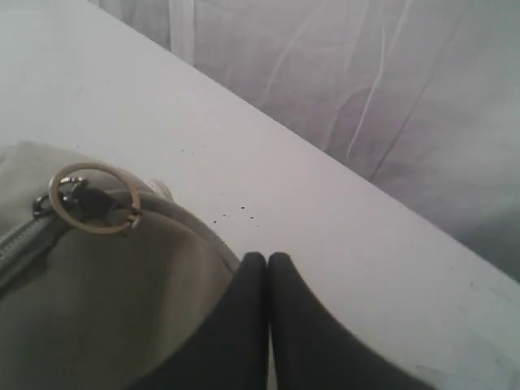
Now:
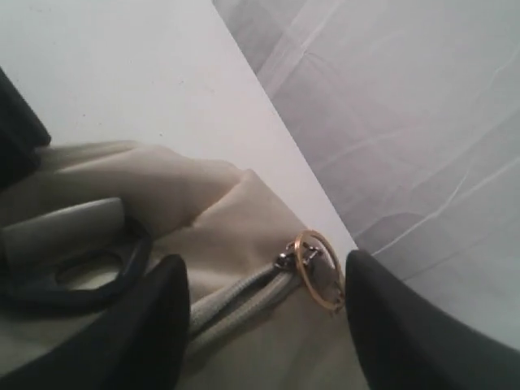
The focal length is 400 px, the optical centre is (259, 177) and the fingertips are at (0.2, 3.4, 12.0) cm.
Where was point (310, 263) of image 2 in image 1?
[73, 196]
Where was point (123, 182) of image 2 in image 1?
out of view
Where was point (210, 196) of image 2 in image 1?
out of view
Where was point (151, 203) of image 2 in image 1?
out of view
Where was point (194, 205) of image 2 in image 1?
out of view
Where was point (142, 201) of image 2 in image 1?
out of view
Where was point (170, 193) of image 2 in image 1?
out of view
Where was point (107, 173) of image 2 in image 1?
out of view
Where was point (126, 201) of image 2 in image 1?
out of view
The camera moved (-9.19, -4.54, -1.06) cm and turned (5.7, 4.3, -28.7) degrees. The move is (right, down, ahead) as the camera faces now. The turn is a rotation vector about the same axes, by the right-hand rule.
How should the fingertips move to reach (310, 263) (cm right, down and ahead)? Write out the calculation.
In image 1: (73, 196)
Lens distortion: small
With the camera's turn undone = (73, 196) rotated by (-5.7, -4.3, 28.7) degrees = (41, 133)
Parallax in x = 41 - 310 = -269 px
Pixels from centre = 41 - 259 = -218 px
Depth = (focal length * move right - pixels from centre * move ahead) / parallax = (400 * (-9.19) - (-218) * (-1.06)) / (-269) = (-3676 - 231.08) / (-269) = -3907.08 / (-269) = 14.5 cm
Right of the camera = (x - centre x) * depth / focal length = (310 - 259) * 14.5 / 400 = 1.8 cm
Down from the camera = (y - centre y) * depth / focal length = (263 - 177) * 14.5 / 400 = 3.1 cm
From the fingertips = (right, down, depth) - fingertips = (1.8, 3.1, 14.5) - (0.2, 3.4, 12.0) = (1.6, -0.3, 2.5) cm
Between the fingers? no
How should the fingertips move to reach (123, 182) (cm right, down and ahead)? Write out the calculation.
In image 1: out of view, so can't triangulate
Depth ~ 13.5 cm
Right of the camera = (x - centre x) * depth / focal length = (123 - 259) * 13.5 / 400 = -4.6 cm
Down from the camera = (y - centre y) * depth / focal length = (182 - 177) * 13.5 / 400 = 0.2 cm
From the fingertips = (right, down, depth) - fingertips = (-4.6, 0.2, 13.5) - (0.2, 3.4, 12.0) = (-4.8, -3.2, 1.5) cm
Between the fingers? no
